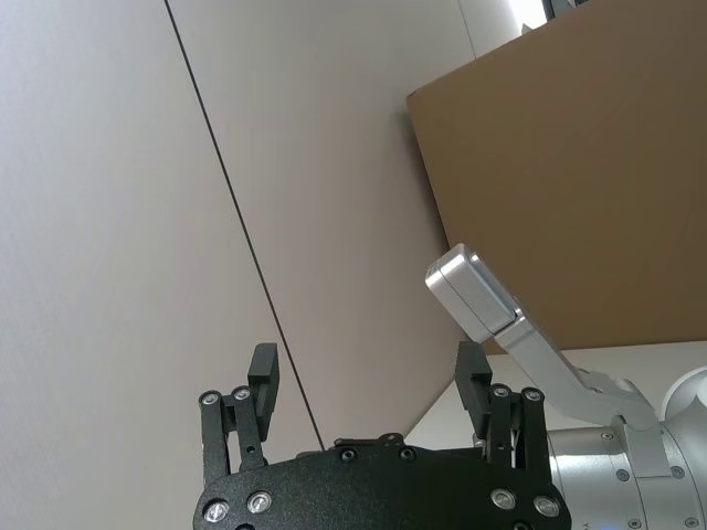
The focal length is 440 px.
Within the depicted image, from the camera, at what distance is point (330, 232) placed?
602 mm

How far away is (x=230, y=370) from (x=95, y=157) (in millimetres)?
238

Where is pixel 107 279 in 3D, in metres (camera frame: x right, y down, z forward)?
(-0.212, 0.011, 0.374)

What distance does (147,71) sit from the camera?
432mm

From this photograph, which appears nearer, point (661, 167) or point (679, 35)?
point (679, 35)

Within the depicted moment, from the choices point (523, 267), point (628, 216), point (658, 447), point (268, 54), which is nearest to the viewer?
point (658, 447)

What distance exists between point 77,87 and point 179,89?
0.333ft

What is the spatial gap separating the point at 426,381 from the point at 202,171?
483 mm

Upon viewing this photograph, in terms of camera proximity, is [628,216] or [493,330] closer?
[493,330]

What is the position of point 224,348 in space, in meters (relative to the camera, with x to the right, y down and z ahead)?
(-0.132, 0.084, 0.450)

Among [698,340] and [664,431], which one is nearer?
[664,431]

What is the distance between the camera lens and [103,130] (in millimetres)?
391

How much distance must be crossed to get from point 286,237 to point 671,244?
0.530m

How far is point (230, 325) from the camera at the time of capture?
1.508 feet

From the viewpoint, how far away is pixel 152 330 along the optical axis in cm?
39.6

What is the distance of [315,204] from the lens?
587mm

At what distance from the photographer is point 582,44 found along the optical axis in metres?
0.585

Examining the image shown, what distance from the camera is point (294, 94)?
58.5 centimetres

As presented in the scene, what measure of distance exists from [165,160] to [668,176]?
0.631 metres

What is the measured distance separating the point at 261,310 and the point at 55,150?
0.246m

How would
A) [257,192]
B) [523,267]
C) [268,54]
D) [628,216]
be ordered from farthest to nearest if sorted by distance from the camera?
[523,267] > [628,216] > [268,54] > [257,192]

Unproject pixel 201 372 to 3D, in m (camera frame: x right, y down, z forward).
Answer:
(-0.148, 0.104, 0.425)

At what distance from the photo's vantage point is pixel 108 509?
0.342 m
